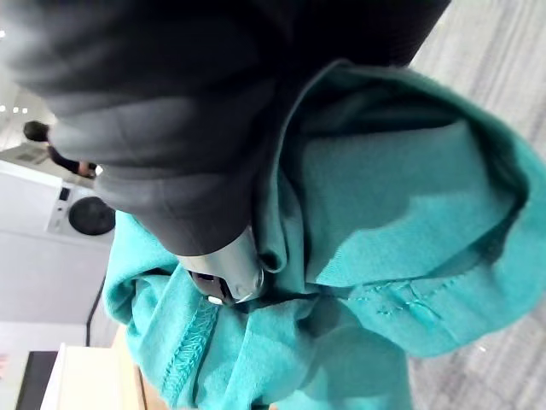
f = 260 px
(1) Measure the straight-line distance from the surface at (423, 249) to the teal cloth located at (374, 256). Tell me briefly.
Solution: Roughly 0.6in.
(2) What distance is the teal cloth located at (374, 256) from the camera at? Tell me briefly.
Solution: Estimated at 3.2in.
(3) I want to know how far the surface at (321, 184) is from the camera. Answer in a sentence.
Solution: It's roughly 3.2in from the lens.
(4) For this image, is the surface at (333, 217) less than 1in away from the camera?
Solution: no
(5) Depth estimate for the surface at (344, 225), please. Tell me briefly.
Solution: 3.2in, roughly.
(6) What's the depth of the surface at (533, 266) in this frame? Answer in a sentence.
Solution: It's about 3.0in away.
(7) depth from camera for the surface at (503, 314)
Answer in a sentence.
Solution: The camera is 3.2in from the surface at (503, 314).
